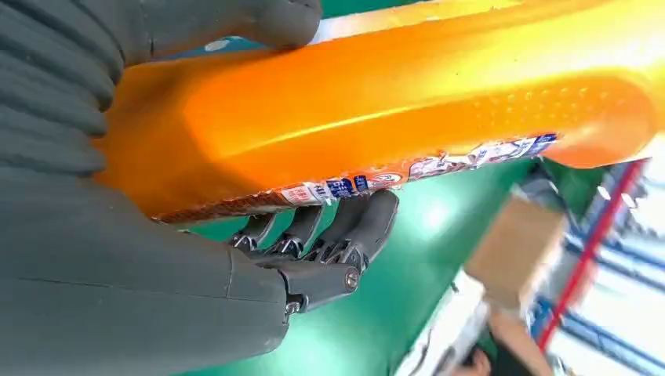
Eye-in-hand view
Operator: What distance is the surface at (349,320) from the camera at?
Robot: 47.7 cm
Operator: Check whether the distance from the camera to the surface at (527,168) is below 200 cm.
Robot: yes
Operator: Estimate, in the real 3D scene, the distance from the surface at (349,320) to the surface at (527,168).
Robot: 62.0 cm
